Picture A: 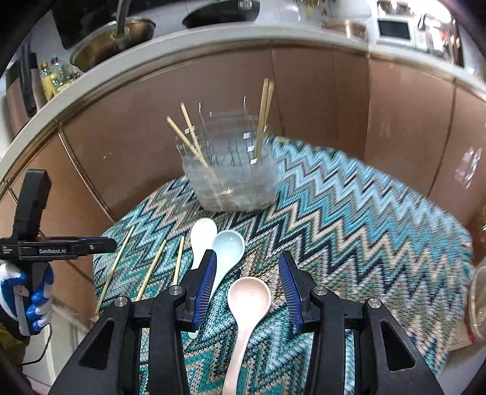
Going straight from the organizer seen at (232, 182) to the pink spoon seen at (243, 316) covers 17.8 centimetres.
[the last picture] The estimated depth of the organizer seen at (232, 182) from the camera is 26.8 centimetres.
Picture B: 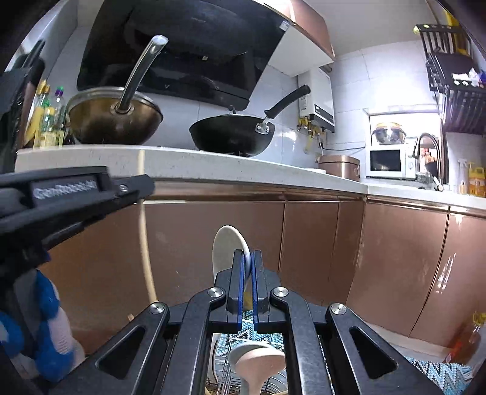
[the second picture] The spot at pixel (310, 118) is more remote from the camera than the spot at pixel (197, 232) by 87.3 centimetres.
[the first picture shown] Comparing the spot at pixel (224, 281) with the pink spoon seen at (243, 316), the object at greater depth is the spot at pixel (224, 281).
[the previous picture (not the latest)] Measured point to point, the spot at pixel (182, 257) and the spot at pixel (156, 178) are 25.7 centimetres apart.
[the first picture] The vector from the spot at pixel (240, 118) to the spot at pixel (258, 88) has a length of 10.0 centimetres.
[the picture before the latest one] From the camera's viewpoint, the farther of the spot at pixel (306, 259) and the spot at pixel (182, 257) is the spot at pixel (182, 257).
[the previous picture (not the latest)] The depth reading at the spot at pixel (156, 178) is 42.8 centimetres.
